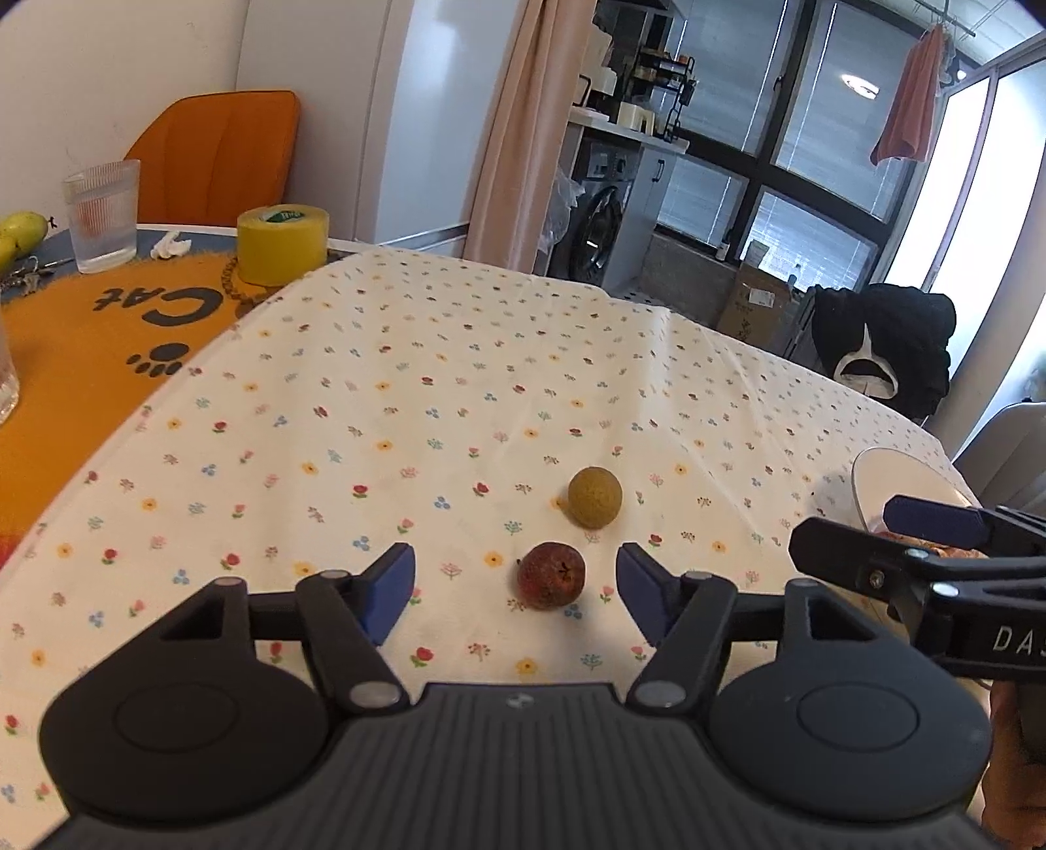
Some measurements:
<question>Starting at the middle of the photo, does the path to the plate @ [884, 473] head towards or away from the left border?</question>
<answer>Away from.</answer>
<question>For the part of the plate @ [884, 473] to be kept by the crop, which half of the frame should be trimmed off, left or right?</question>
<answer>Left.</answer>
